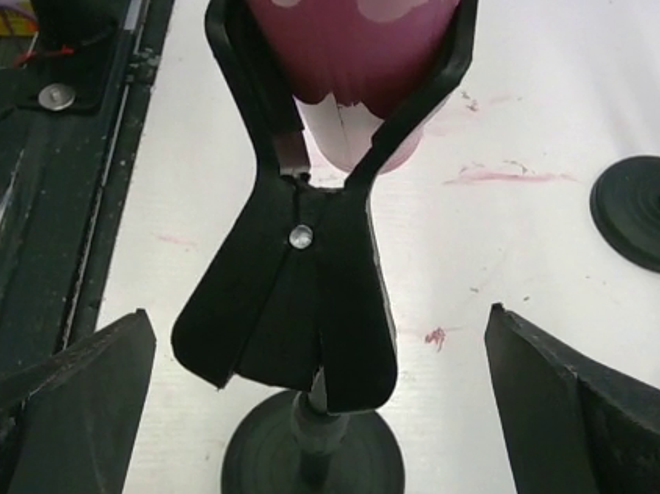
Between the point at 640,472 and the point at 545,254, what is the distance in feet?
1.36

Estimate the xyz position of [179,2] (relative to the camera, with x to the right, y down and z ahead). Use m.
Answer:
(-0.149, -0.242, 0.607)

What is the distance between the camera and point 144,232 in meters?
0.46

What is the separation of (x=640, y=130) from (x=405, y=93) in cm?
50.8

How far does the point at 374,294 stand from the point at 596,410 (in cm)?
4.0

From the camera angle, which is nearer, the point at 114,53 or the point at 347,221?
the point at 347,221

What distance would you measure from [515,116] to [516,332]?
45.7 cm

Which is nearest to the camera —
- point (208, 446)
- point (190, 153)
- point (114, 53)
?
point (208, 446)

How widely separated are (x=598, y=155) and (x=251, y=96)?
483 mm

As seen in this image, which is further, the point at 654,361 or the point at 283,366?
the point at 654,361

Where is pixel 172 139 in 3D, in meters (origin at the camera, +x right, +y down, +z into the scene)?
(-0.130, -0.088, 0.511)

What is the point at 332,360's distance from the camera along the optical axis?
109 mm

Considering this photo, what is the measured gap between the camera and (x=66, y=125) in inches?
20.21

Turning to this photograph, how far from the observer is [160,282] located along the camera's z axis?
44.0 cm

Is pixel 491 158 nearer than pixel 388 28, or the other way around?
pixel 388 28

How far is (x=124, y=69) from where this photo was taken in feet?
1.82

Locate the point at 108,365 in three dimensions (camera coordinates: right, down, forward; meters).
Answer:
(-0.044, 0.024, 0.123)

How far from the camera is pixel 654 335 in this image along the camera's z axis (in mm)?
435

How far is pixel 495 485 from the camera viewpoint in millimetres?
376

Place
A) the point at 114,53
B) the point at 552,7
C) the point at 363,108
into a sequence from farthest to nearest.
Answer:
the point at 552,7 > the point at 114,53 > the point at 363,108

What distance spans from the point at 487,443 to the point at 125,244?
0.29 metres

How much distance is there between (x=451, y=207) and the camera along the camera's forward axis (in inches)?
19.17

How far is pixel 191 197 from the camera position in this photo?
1.578 ft
